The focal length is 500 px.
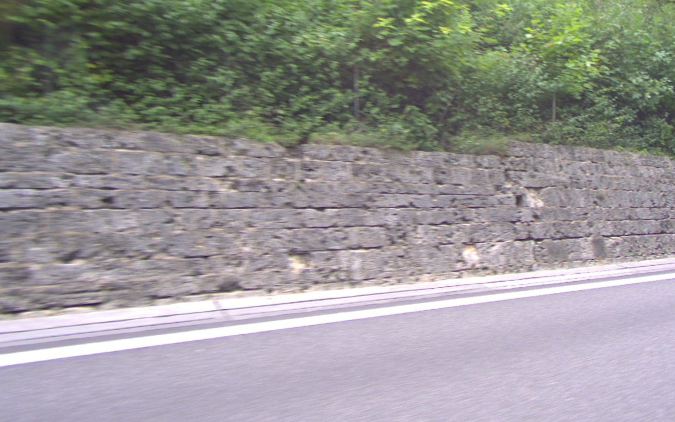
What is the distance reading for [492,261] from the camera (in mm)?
8438

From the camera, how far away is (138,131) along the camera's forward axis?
6.25 m

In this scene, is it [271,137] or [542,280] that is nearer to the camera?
[271,137]

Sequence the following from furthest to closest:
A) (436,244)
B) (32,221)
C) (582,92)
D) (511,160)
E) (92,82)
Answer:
(582,92) > (511,160) > (436,244) > (92,82) > (32,221)

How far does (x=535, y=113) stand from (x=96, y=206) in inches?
329

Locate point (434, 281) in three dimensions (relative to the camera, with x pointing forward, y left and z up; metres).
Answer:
(7.71, -1.51, -1.04)

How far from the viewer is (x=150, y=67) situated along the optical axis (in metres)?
8.21

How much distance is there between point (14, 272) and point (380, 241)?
4486mm

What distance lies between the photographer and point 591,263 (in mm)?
9661

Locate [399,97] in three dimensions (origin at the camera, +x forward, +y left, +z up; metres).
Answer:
(8.67, -1.09, 1.91)

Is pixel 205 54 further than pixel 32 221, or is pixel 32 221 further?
pixel 205 54

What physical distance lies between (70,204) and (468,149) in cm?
608

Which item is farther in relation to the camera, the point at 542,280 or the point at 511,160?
the point at 511,160

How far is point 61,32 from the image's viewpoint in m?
6.04

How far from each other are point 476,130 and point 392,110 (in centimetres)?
168

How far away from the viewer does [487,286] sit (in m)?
7.70

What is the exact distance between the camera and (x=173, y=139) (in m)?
6.40

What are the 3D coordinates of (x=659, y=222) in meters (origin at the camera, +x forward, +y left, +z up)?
(11.10, -7.39, -0.25)

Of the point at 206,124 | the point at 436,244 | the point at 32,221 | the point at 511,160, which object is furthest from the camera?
the point at 511,160

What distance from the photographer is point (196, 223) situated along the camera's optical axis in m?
6.31

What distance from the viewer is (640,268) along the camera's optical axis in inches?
371

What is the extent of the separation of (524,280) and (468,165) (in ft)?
6.89

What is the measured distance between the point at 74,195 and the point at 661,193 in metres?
11.9
